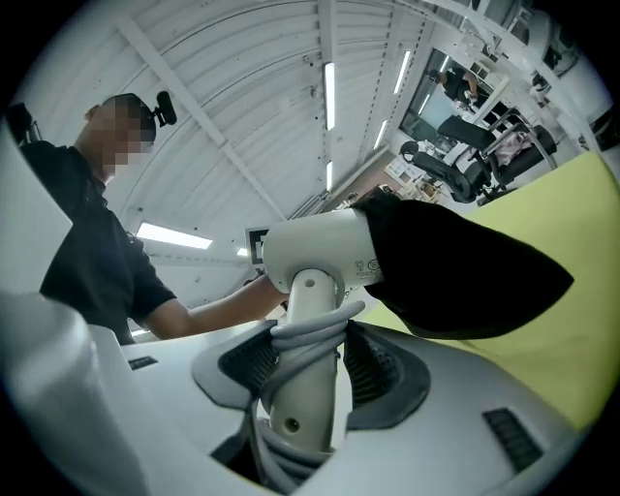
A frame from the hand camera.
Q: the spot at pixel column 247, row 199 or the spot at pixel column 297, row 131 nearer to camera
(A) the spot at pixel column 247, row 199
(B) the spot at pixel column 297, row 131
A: B
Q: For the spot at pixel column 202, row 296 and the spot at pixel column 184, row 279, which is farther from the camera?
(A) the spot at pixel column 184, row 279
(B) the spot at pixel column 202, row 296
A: B
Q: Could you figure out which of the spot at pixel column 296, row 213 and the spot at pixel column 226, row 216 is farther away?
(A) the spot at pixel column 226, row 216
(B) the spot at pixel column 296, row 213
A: B
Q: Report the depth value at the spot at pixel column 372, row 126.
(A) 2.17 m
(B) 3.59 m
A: B
